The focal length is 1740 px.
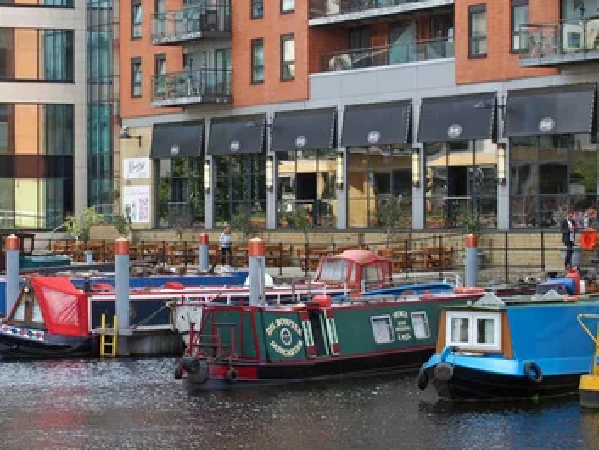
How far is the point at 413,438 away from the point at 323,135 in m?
42.6

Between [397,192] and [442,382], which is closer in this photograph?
[442,382]

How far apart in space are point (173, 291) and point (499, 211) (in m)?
20.4

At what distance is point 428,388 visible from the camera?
121 ft

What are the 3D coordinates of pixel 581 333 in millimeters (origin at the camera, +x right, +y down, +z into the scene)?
(5687, 2192, 35473)

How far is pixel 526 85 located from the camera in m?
62.8

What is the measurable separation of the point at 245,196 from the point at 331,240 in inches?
334

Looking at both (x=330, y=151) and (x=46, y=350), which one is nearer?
(x=46, y=350)

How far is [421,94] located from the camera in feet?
222

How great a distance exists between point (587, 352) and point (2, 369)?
15.4 metres

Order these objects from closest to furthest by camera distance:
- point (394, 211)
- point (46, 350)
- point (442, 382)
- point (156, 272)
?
point (442, 382)
point (46, 350)
point (156, 272)
point (394, 211)

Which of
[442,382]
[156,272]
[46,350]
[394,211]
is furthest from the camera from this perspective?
[394,211]

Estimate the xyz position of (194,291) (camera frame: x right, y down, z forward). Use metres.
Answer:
(-2.83, 1.78, 46.88)

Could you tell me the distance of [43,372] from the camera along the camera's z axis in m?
42.1

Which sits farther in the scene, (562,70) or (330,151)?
(330,151)

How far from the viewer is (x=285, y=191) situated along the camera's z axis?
2963 inches

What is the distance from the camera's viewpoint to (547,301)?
35811mm

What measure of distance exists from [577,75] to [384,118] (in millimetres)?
10642

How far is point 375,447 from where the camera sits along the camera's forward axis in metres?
29.8

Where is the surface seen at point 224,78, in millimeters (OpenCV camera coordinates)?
(-3381, -6613, 78745)

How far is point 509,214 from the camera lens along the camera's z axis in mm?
63483

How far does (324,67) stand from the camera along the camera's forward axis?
73840 millimetres

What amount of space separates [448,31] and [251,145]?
39.2 feet
